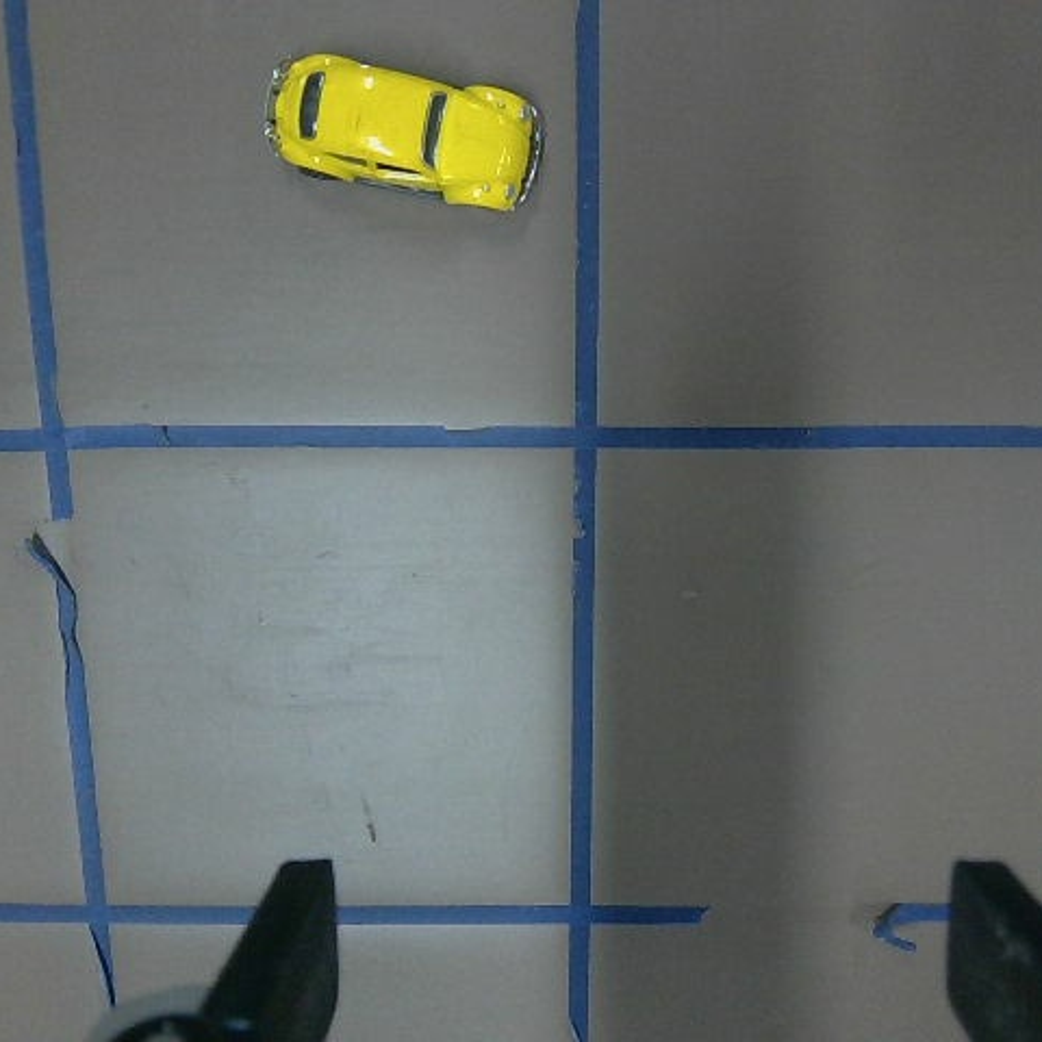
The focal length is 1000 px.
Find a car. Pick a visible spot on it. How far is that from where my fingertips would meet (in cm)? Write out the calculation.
Where the fingertips would meet: pixel (635, 885), depth: about 16.0 cm
Car: pixel (346, 120), depth: about 40.9 cm
Forward = object depth - fingertip depth = 40.9 - 16.0 = 24.9 cm
Right of the fingertips: about -9.9 cm
Down from the fingertips: about -22.1 cm
Straight-line distance = sqrt(forward^2 + right^2 + down^2) = sqrt(24.9^2 + (-9.9)^2 + (-22.1)^2) = 34.7 cm
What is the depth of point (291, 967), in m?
0.123
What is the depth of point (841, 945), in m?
0.509
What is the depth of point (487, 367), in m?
0.452
